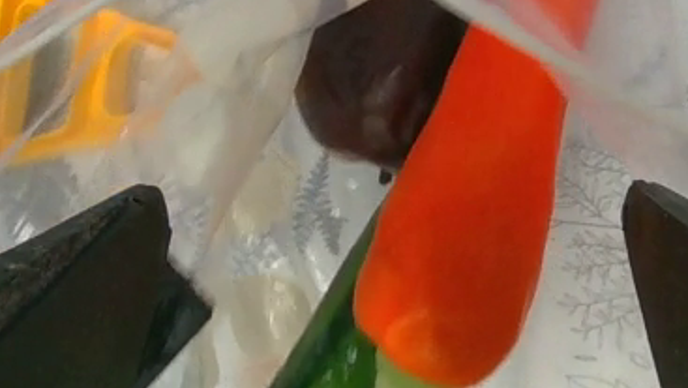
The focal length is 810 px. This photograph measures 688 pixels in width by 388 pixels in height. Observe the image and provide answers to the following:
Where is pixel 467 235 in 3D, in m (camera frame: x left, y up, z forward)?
(-0.029, -0.009, 0.187)

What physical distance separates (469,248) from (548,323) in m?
0.125

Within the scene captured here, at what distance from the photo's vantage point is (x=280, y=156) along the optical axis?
0.355 meters

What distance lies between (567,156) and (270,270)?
0.136 m

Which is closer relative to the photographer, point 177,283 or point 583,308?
point 177,283

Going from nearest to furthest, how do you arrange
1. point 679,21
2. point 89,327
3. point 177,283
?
point 89,327 < point 177,283 < point 679,21

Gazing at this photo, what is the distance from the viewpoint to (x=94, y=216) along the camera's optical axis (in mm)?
128

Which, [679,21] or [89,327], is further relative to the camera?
[679,21]

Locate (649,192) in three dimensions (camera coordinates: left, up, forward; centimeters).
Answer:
(-5.2, 0.0, 13.5)

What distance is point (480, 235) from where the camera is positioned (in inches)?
7.36

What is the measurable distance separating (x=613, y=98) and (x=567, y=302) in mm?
76

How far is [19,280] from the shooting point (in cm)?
10.2

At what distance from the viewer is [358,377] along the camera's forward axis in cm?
19.8

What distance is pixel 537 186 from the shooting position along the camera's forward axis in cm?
19.7

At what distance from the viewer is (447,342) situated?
0.186m

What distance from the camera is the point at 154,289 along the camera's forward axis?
0.486 feet

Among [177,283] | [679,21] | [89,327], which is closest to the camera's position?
[89,327]

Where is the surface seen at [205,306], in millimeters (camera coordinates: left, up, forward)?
(26, -21, 161)

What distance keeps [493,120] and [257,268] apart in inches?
7.37

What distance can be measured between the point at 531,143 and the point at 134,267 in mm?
102

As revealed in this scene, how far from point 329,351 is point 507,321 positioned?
4.3cm

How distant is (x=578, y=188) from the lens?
0.293 meters
